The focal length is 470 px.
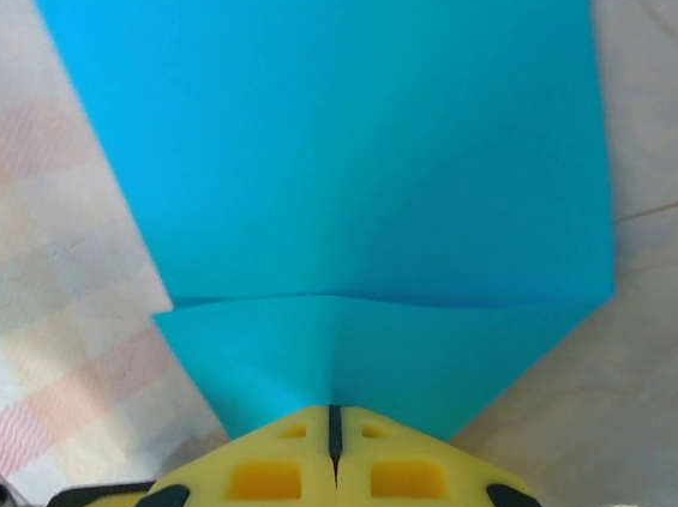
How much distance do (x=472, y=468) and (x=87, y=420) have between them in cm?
20.2

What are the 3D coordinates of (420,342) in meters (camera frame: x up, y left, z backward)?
(-0.014, -0.013, -0.076)

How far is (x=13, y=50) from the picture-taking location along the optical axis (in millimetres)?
120

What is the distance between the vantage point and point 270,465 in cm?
7.0

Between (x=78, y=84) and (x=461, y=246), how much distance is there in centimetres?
9.6

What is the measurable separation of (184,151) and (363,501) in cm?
7.0

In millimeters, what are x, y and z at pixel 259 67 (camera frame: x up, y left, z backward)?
(28, 12, -72)

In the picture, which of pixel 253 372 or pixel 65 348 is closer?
pixel 253 372

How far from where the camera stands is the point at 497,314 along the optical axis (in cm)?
6.7

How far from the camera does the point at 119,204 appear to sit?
0.12 metres

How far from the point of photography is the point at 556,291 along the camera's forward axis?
0.200ft

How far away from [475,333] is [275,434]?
0.04 metres

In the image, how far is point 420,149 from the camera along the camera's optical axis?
0.06 meters

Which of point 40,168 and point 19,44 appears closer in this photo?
point 19,44

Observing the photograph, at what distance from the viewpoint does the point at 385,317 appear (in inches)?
3.06

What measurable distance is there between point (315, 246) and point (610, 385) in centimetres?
4.8

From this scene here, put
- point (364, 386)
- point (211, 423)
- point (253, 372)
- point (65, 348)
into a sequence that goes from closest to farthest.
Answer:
point (364, 386) < point (253, 372) < point (211, 423) < point (65, 348)

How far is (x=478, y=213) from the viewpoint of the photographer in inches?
2.48

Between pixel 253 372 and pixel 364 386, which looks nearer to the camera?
pixel 364 386

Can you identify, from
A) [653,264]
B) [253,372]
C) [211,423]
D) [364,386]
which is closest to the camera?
[653,264]

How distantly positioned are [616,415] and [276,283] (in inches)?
2.33

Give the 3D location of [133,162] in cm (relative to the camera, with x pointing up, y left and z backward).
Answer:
(2.1, 4.7, -10.6)

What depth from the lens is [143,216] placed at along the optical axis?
0.11m
